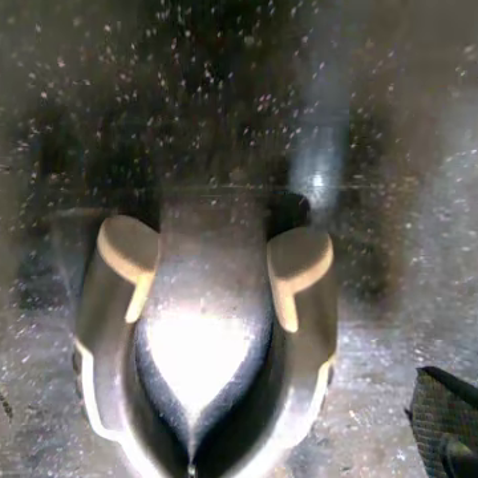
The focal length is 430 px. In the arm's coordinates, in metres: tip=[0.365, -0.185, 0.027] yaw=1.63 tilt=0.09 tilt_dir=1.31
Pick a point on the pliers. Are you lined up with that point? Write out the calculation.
Pliers: at (267, 424)
Where the gripper would land: (190, 348)
Error right in the image ≈ 0.018 m
Error up in the image ≈ -0.011 m
Image right, in the arm's axes = (cos(yaw), sin(yaw)) = (cos(1.63), sin(1.63)) = (-0.059, 0.998)
Image up, in the arm's axes = (-sin(yaw), cos(yaw)) = (-0.998, -0.059)
Move = error right × image right + error up × image up = 0.018 × (-0.059, 0.998) + (-0.011) × (-0.998, -0.059) = (0.010, 0.019) m
Target = tip + move = (0.365, -0.185) + (0.010, 0.019) = (0.375, -0.166) m
Length of the move = √(0.010² + 0.019²) = 0.021 m
Lined up (within 0.02 m)? 0.021 ≥ 0.02, so no
